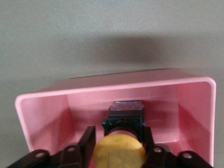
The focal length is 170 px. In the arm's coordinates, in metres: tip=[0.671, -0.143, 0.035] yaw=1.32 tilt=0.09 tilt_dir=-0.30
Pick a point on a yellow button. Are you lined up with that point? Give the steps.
Yellow button: at (120, 154)
Spot straight below the gripper: (119, 136)
Gap right in the picture ~ 0.003 m
Gap up in the picture ~ 0.014 m, ignoring height (the point only appears below the landing spot because of the viewpoint)
Picture right, in the arm's axes = (cos(yaw), sin(yaw)) = (cos(1.32), sin(1.32)) = (0.248, 0.969)
Picture up, in the arm's axes = (-sin(yaw), cos(yaw)) = (-0.969, 0.248)
Move = gap right * picture right + gap up * picture up = 0.003 * (0.248, 0.969) + 0.014 * (-0.969, 0.248) = (-0.013, 0.006) m
New position = tip + move = (0.671, -0.143) + (-0.013, 0.006) = (0.658, -0.137) m
Length of the move = sqrt((-0.013)**2 + 0.006**2) = 0.014 m
Lined up (within 0.02 m)? 0.014 < 0.02, so yes
